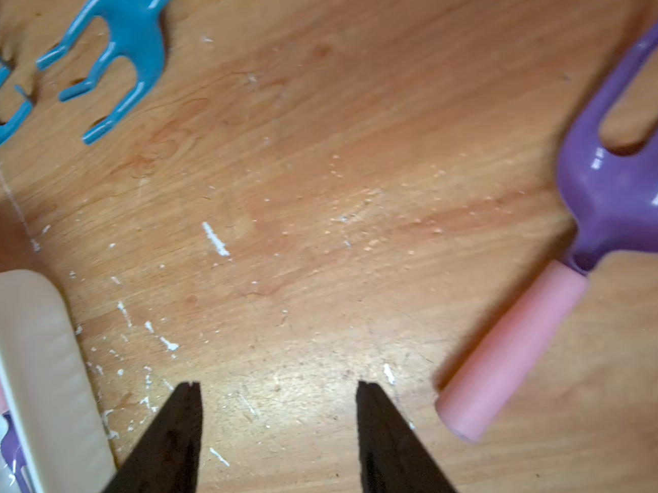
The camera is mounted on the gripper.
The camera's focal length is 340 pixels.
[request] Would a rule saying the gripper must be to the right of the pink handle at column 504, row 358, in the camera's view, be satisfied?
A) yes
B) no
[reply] B) no
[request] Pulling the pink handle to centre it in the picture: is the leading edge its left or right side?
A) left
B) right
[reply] A) left
